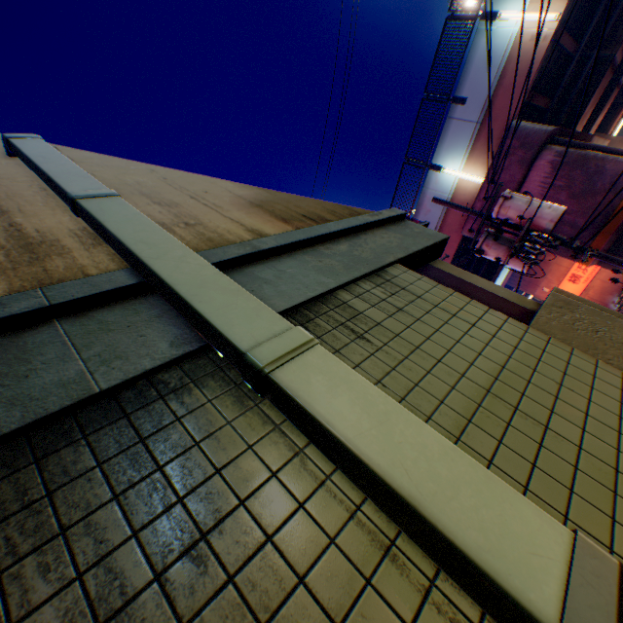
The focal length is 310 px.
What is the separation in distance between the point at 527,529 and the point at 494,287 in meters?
2.80

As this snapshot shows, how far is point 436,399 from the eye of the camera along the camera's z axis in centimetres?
152

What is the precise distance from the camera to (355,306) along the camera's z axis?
2098mm

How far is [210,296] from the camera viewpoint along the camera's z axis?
59.1 inches

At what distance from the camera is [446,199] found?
14008 millimetres

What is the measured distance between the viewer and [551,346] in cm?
206

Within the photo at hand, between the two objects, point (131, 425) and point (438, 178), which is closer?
point (131, 425)

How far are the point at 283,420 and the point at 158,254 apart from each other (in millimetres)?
1167

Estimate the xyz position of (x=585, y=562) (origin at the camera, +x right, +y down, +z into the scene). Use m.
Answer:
(0.69, 0.64, 0.79)

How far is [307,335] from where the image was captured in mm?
1355

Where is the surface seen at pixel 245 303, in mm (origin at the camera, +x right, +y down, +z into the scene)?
(-316, -40, 1499)

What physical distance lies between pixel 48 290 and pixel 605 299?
33.0 m

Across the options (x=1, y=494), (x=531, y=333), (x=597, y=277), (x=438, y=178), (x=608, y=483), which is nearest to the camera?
(x=1, y=494)

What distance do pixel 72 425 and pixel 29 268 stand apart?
1309 mm

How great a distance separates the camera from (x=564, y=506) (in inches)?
46.3

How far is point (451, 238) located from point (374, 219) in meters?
12.8

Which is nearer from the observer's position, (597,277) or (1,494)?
(1,494)

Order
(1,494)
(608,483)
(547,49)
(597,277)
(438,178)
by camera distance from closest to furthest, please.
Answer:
(1,494) < (608,483) < (547,49) < (438,178) < (597,277)

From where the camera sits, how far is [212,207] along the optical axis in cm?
321

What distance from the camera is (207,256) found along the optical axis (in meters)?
2.11

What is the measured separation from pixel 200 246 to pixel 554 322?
284cm

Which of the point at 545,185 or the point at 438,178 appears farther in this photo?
the point at 438,178

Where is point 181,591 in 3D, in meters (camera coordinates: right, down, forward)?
(-0.34, 0.74, 0.83)
